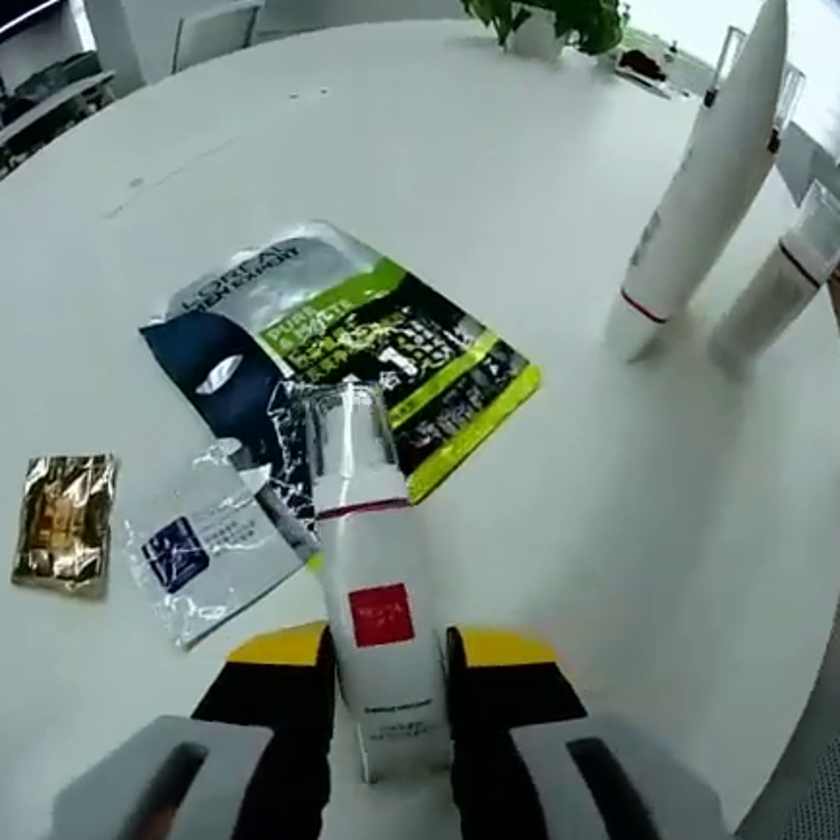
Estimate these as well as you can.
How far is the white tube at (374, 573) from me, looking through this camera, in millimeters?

That's 103 millimeters.

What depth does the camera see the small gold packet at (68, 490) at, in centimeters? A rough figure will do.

Roughly 14 centimeters.

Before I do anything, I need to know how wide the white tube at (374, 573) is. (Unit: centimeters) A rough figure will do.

3 centimeters, roughly.

